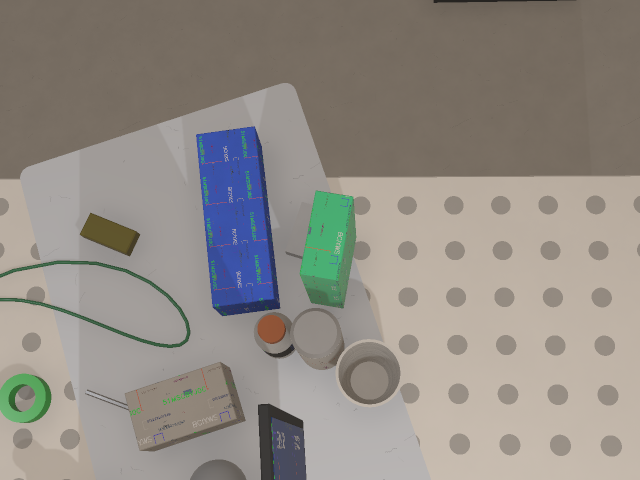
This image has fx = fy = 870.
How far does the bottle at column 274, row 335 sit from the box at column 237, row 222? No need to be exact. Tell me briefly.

Close to 14 cm.

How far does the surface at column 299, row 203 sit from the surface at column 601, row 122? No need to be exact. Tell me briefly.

Close to 119 cm.

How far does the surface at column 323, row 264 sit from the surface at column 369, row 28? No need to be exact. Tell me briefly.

Close to 136 cm.

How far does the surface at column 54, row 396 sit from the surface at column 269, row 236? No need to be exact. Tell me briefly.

Close to 32 cm.

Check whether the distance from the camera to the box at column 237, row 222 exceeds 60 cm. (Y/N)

Y

